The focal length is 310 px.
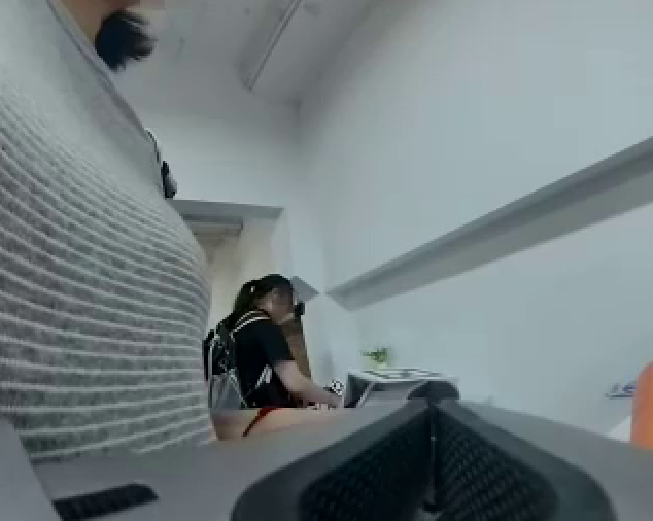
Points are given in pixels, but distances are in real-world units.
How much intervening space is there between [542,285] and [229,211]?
7.274 feet

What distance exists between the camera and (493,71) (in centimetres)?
101.8

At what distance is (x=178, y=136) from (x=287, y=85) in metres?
0.98

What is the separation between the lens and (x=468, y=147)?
1.17 metres

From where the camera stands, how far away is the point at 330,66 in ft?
7.45

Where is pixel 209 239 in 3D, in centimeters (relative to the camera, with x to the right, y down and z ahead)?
(-148.3, -25.0, 402.9)

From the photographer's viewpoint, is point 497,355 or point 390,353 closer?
point 497,355

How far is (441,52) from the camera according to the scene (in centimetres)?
126.4

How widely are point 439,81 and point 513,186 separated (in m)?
0.69

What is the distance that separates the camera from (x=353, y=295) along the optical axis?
232.7cm

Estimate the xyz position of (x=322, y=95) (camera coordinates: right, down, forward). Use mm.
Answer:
(-86, -1313, 2377)

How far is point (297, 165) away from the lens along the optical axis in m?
2.63

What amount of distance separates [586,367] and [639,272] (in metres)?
0.41

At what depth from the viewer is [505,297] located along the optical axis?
46.50 inches

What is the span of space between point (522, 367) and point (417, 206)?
2.981ft

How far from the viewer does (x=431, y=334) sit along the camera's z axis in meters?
1.61

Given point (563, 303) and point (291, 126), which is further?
point (291, 126)

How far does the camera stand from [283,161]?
258.7 centimetres

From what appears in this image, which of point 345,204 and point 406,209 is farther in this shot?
point 345,204

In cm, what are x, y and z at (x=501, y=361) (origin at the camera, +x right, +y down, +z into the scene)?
(75.9, 47.0, 120.5)

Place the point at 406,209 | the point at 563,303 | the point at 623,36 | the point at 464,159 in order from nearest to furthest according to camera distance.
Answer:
the point at 623,36 → the point at 563,303 → the point at 464,159 → the point at 406,209

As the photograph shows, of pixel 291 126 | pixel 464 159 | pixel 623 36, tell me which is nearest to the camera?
pixel 623 36

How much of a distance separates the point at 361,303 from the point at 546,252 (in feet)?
4.63
